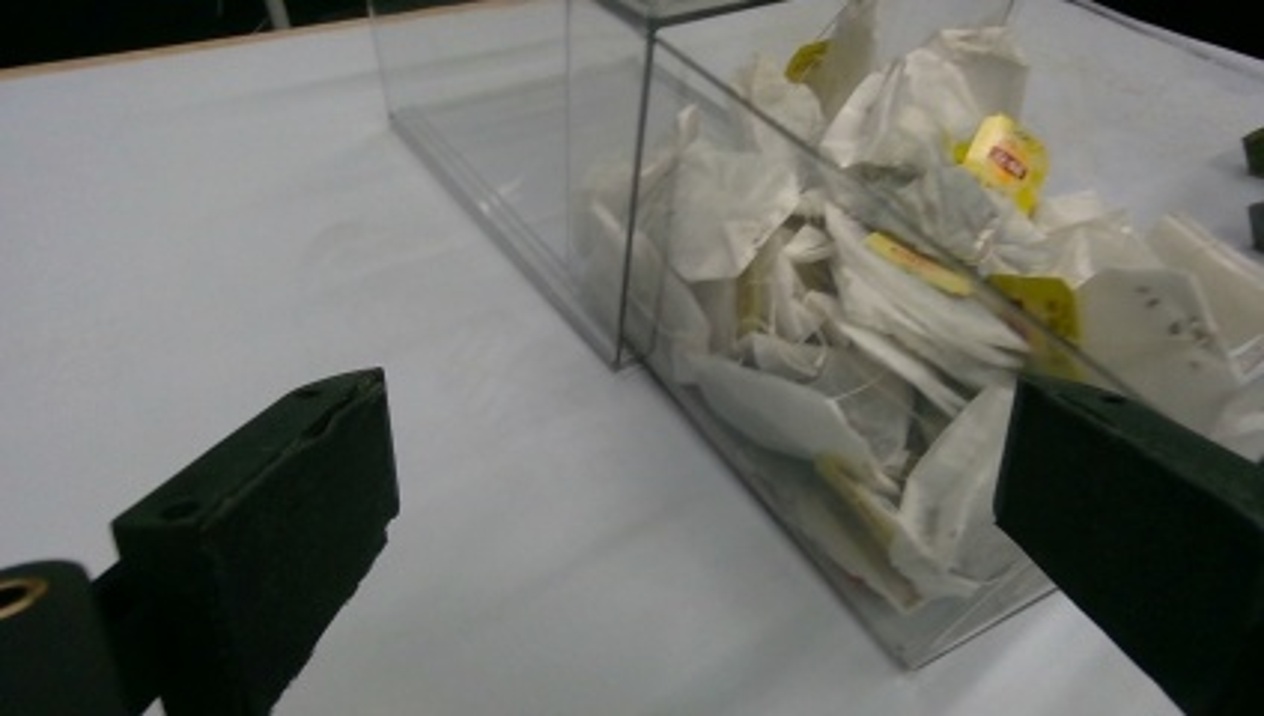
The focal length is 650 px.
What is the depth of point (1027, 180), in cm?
21.0
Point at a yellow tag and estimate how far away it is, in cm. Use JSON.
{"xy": [1006, 156], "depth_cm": 20.9}
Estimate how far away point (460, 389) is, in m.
0.204
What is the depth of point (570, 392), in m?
0.207
